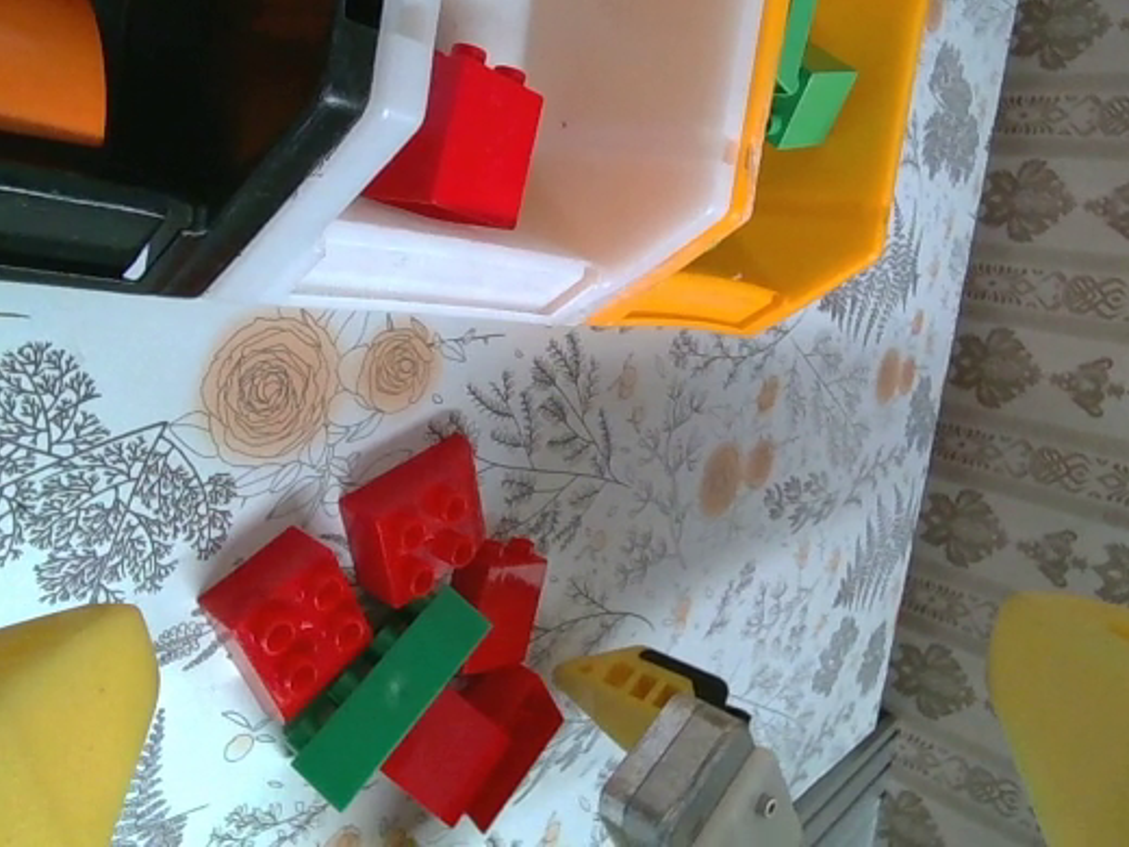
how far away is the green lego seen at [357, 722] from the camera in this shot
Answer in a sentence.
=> The camera's distance to the green lego seen at [357, 722] comes out to 0.233 meters.
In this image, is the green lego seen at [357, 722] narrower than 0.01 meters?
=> Nope.
